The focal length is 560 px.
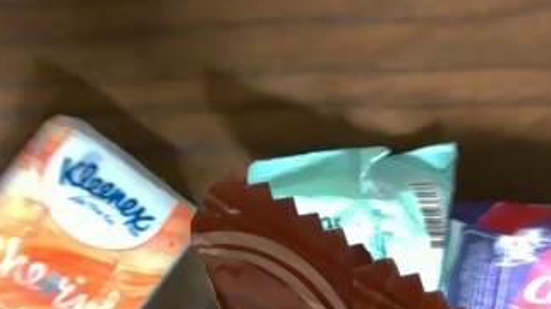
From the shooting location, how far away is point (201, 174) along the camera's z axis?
196 mm

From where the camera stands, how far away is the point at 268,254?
0.287ft

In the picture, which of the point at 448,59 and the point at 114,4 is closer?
the point at 114,4

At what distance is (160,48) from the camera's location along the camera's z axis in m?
0.193

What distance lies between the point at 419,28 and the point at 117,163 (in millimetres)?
121

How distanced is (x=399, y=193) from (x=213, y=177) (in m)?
0.066

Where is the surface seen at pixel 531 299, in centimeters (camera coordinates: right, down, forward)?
(7.8, 4.4, 15.9)

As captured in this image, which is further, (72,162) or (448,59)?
(448,59)

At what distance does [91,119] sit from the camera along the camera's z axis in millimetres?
189

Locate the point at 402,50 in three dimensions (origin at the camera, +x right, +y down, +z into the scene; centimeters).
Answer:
(4.8, -3.8, 21.0)

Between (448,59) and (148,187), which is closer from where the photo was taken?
(148,187)

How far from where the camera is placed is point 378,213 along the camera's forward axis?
0.164 meters

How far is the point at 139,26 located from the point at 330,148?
0.076 m

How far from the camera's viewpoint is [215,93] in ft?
0.645

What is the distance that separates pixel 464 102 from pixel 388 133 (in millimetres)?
34

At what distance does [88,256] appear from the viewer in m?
0.162

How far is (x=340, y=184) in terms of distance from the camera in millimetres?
167
